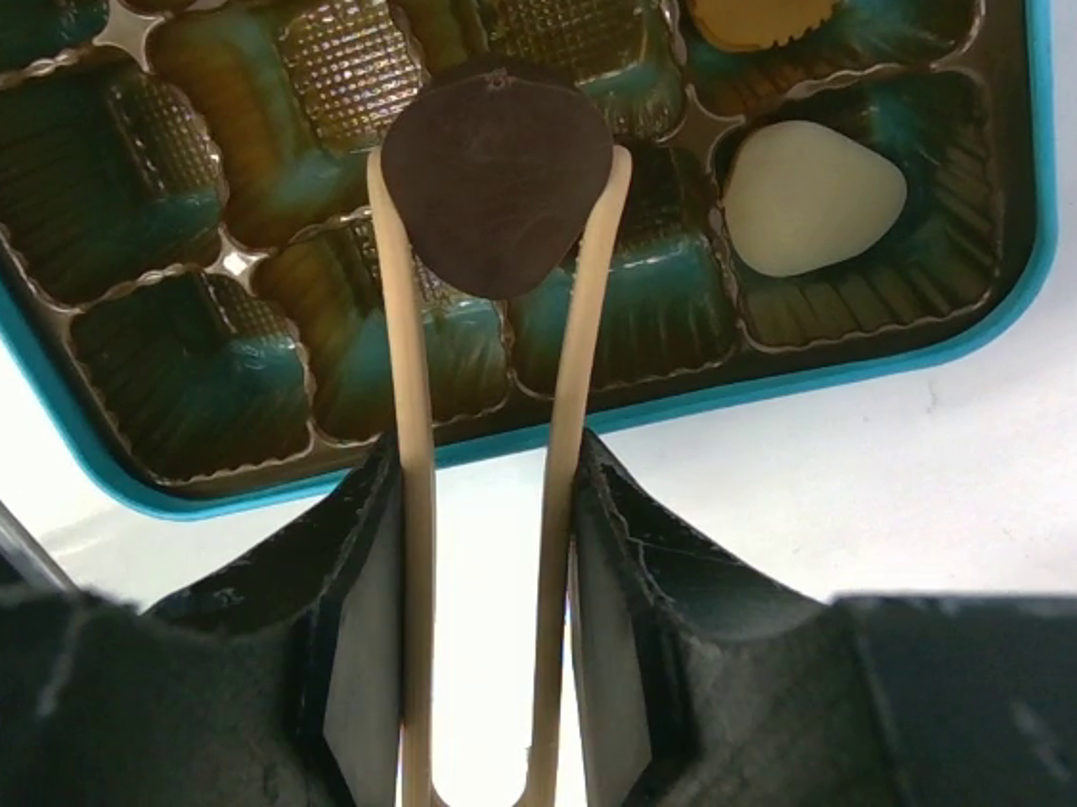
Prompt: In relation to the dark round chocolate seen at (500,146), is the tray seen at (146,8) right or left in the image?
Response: left

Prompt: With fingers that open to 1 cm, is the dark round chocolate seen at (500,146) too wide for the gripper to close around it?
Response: yes

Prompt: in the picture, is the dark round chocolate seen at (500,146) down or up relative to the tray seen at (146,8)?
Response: down

